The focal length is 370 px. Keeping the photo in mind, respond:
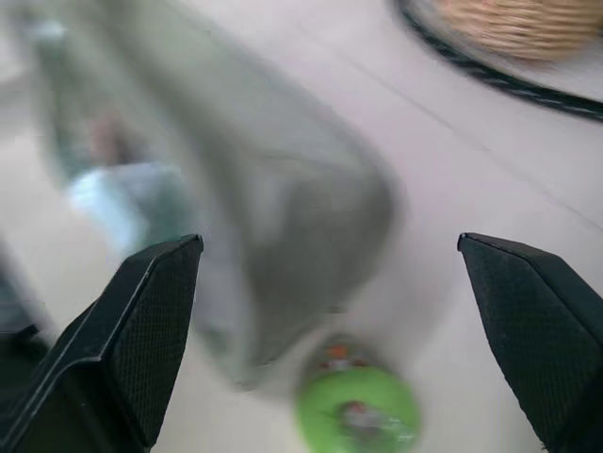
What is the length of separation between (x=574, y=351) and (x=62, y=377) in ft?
0.263

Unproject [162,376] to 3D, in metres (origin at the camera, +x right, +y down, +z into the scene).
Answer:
(-0.026, 0.029, 0.071)

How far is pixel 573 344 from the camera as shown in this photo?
0.061 meters

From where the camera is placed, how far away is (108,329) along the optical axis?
0.194 ft

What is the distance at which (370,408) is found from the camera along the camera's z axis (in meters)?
0.212

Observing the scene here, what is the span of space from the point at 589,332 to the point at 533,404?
0.019 m

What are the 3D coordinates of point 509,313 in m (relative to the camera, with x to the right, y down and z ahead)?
(0.045, 0.019, 0.078)

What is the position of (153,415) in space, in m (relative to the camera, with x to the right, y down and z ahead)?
(-0.026, 0.035, 0.067)

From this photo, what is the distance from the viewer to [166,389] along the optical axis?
0.239 feet

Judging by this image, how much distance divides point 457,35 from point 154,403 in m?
0.490

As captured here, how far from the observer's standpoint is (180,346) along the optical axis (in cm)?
8.1

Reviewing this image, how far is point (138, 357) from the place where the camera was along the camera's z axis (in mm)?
63

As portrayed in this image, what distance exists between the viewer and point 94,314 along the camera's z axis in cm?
6.2

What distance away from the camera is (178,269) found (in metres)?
0.083

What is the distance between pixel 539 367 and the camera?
6.9 cm

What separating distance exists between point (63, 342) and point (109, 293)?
11 millimetres
